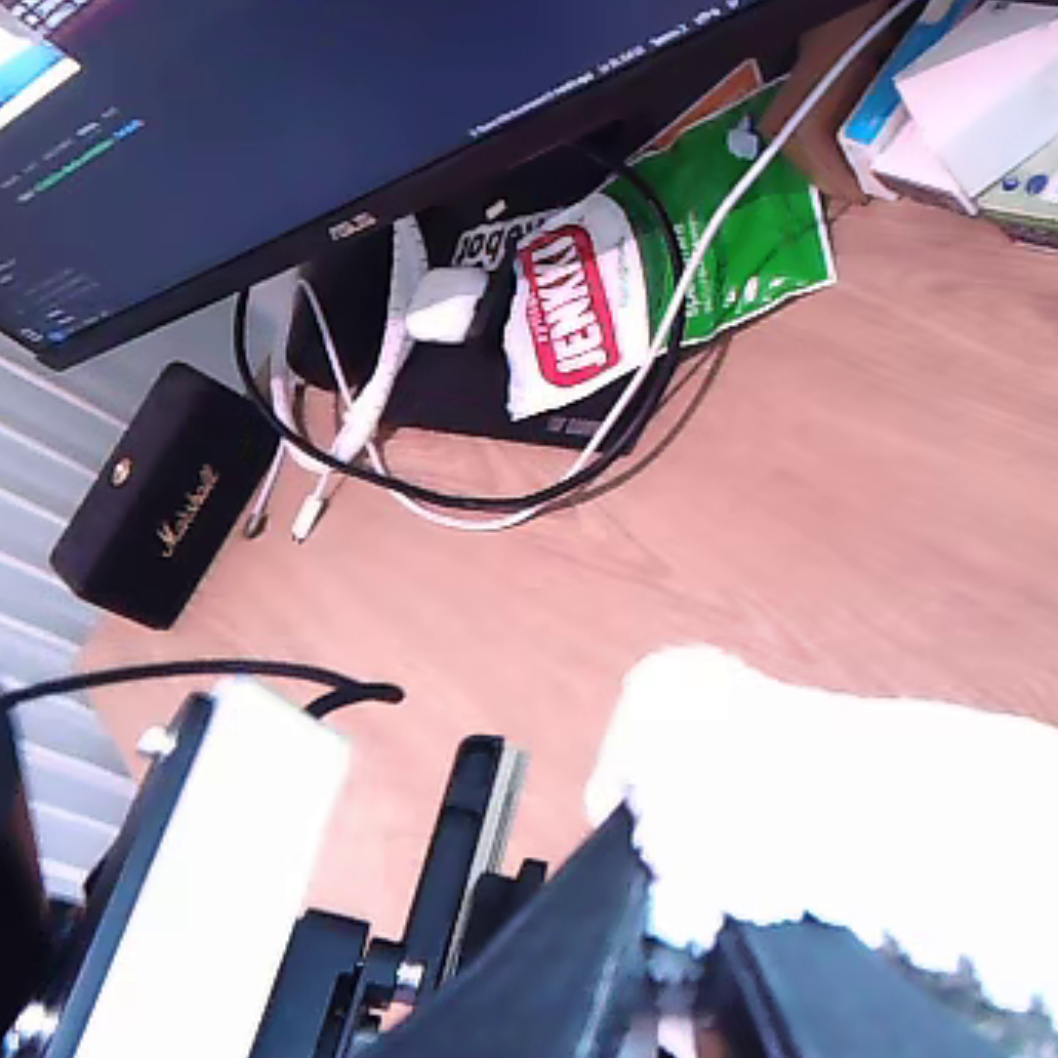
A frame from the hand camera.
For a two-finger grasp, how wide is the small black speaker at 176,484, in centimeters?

around 8.9 cm

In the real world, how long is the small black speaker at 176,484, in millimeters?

around 156 mm

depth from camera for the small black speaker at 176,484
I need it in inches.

around 34.4 in

